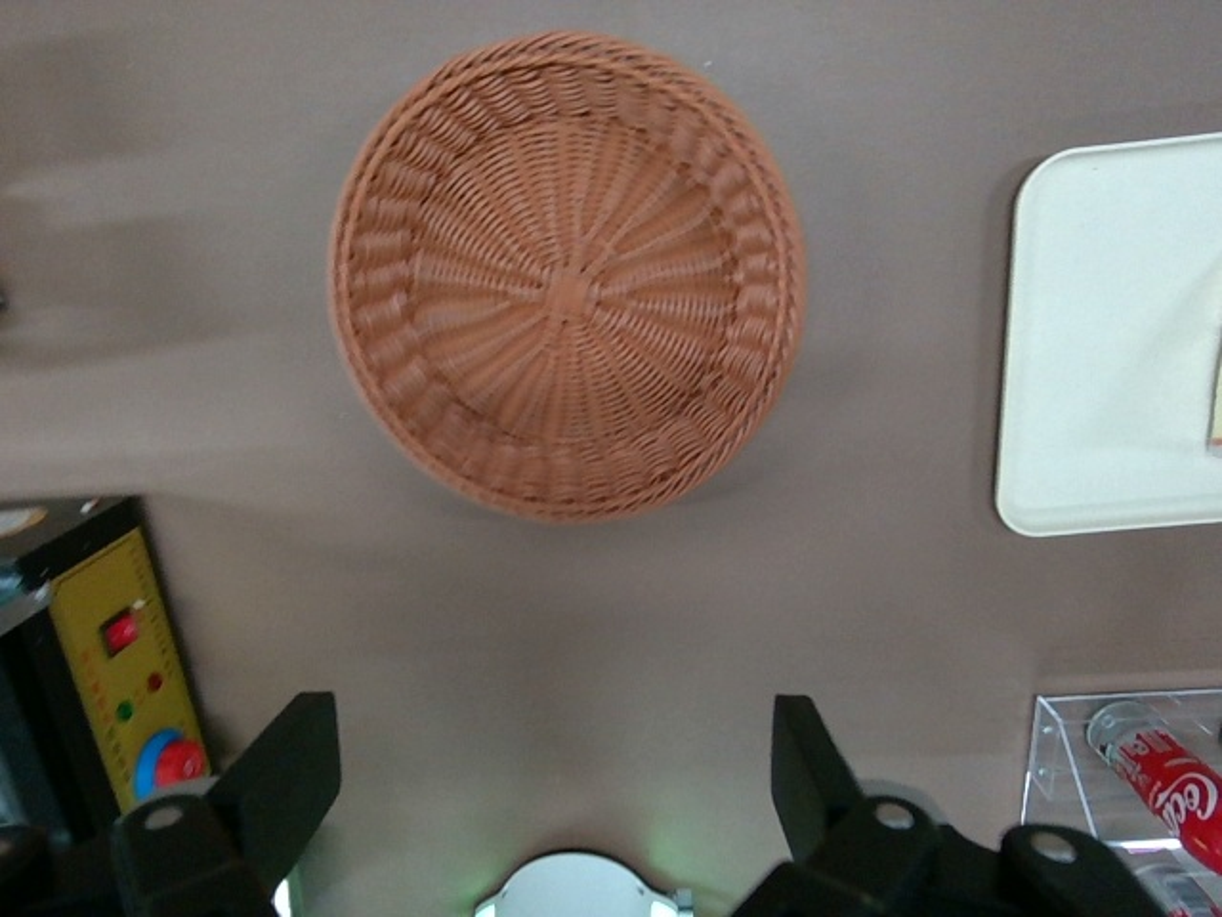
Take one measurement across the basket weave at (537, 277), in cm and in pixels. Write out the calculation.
Physical size ≈ 28.5 cm
Endpoints: (333, 277), (802, 277)
Apparent size = 802 - 333 = 469 px
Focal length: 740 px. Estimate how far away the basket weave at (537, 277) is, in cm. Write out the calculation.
Distance from the camera = focal length · physical size / apparent size = 740 · 28.5 / 469 = 45.0 cm
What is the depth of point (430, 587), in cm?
58.6
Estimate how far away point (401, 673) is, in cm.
61.3
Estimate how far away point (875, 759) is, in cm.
62.6
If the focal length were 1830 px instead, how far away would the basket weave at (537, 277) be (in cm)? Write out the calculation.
Distance from the camera = focal length · physical size / apparent size = 1830 · 28.5 / 469 = 111.2 cm
